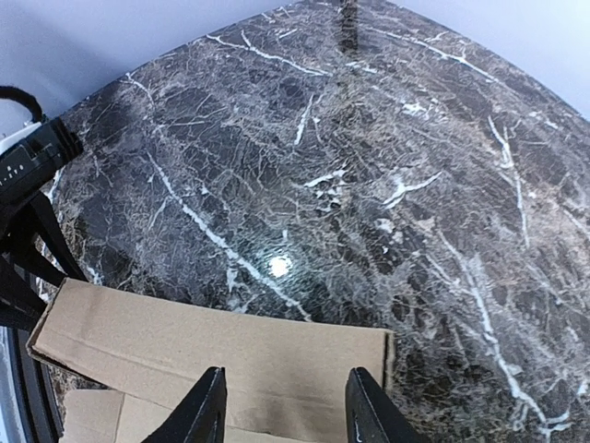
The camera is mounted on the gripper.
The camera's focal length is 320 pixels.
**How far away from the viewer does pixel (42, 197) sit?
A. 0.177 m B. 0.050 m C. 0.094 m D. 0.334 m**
A

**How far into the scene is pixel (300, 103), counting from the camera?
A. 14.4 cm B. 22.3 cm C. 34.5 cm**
C

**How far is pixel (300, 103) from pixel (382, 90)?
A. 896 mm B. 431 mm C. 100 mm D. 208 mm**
C

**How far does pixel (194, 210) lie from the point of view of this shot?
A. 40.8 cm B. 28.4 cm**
B

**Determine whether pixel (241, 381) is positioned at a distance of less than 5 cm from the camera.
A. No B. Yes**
A

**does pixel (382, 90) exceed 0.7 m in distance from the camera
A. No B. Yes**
A

